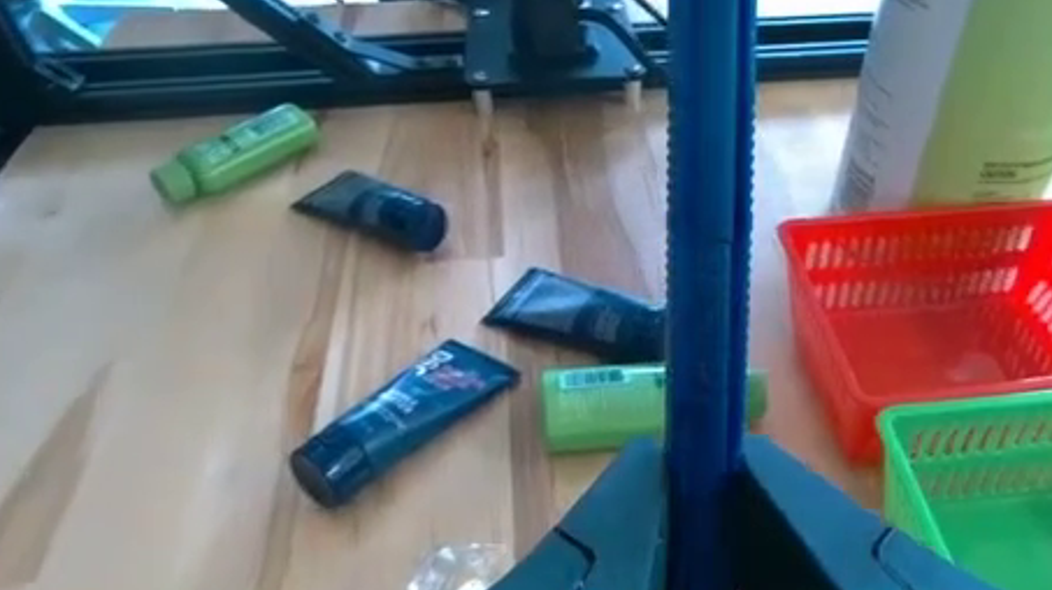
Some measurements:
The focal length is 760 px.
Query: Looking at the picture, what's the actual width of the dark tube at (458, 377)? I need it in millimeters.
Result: 31 mm.
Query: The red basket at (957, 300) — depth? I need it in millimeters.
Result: 389 mm.
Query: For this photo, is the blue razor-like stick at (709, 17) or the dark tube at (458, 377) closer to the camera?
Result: The blue razor-like stick.
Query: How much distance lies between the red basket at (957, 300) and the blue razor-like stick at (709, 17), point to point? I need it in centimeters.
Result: 34.9 cm.
